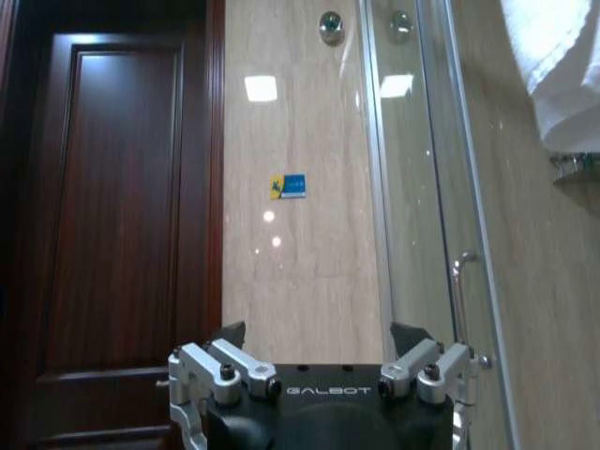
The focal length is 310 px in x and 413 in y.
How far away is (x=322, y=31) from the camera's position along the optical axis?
3.700ft

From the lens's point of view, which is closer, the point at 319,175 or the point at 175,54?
the point at 319,175

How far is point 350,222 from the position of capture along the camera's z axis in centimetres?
101.3

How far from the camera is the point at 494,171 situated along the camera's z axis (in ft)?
3.52

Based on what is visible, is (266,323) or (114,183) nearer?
(266,323)

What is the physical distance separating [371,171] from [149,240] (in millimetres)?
788

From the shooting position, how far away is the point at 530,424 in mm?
899

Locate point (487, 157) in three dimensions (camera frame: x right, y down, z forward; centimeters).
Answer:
(65.8, -19.1, 107.7)

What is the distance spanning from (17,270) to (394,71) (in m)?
1.35

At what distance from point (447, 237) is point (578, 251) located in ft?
2.58

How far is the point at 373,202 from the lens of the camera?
1032 mm

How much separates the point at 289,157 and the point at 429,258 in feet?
1.72

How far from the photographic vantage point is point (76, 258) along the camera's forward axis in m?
1.03

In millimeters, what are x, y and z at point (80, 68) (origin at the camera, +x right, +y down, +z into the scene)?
(-837, -454, 1143)

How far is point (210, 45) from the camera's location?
1.08 meters

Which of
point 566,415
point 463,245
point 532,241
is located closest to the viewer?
point 463,245

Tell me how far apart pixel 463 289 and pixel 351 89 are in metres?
0.70

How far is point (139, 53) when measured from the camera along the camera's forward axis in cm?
116.7

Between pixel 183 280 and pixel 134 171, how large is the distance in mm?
353

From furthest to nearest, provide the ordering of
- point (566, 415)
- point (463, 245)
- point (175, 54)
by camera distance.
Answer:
point (175, 54), point (566, 415), point (463, 245)

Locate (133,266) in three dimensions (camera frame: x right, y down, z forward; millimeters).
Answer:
(-574, 95, 1034)

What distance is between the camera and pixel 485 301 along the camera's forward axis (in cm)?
53.6
